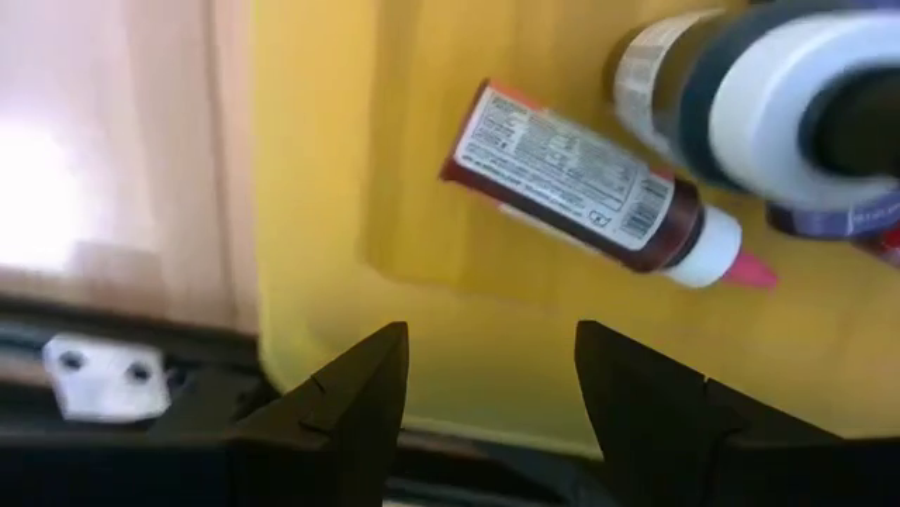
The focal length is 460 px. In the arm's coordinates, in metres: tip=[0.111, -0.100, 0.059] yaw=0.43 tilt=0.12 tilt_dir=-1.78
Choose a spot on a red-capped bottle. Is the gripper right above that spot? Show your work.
Red-capped bottle: at (591, 190)
Spot straight below the gripper: (494, 225)
Gap right in the picture ≈ 0.027 m
Gap up in the picture ≈ 0.025 m
Picture right, in the arm's axes = (cos(yaw), sin(yaw)) = (cos(0.43), sin(0.43)) = (0.909, 0.417)
Picture up, in the arm's axes = (-sin(yaw), cos(yaw)) = (-0.417, 0.909)
Move = gap right × picture right + gap up × picture up = 0.027 × (0.909, 0.417) + 0.025 × (-0.417, 0.909) = (0.014, 0.034) m
Target = tip + move = (0.111, -0.100) + (0.014, 0.034) = (0.125, -0.066) m
Distance to move = √(0.014² + 0.034²) = 0.037 m
Lined up (within 0.02 m)? 0.037 ≥ 0.02, so no
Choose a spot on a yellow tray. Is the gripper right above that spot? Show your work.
Yellow tray: at (324, 183)
Spot straight below the gripper: (494, 225)
Gap right in the picture ≈ -0.066 m
Gap up in the picture ≈ 0.015 m
Picture right, in the arm's axes = (cos(yaw), sin(yaw)) = (cos(0.43), sin(0.43)) = (0.909, 0.417)
Picture up, in the arm's axes = (-sin(yaw), cos(yaw)) = (-0.417, 0.909)
Move = gap right × picture right + gap up × picture up = -0.066 × (0.909, 0.417) + 0.015 × (-0.417, 0.909) = (-0.066, -0.014) m
Target = tip + move = (0.111, -0.100) + (-0.066, -0.014) = (0.045, -0.114) m
Distance to move = √((-0.066)² + (-0.014)²) = 0.067 m
Lined up (within 0.02 m)? 0.067 ≥ 0.02, so no
